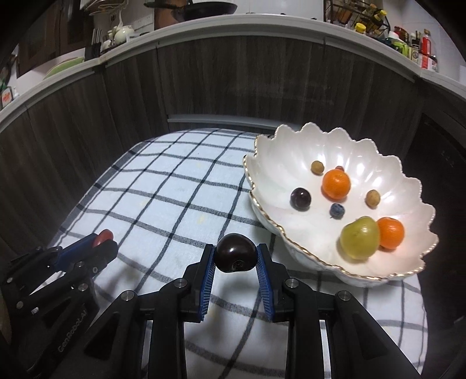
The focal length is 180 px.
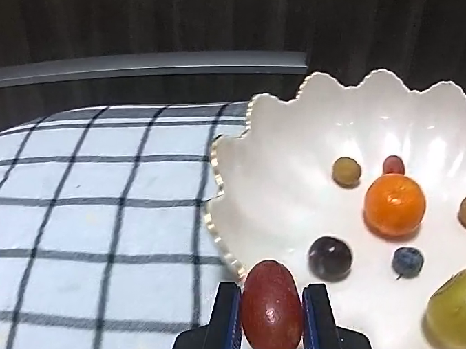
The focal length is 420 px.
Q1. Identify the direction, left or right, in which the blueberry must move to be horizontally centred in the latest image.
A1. left

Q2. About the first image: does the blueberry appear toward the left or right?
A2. right

